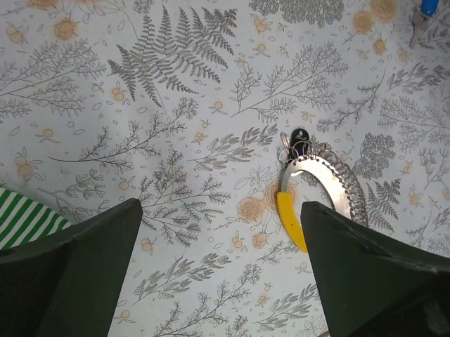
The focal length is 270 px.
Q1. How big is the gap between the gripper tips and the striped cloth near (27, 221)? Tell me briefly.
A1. The Euclidean distance from the gripper fingertips to the striped cloth near (27, 221) is 8.5 inches.

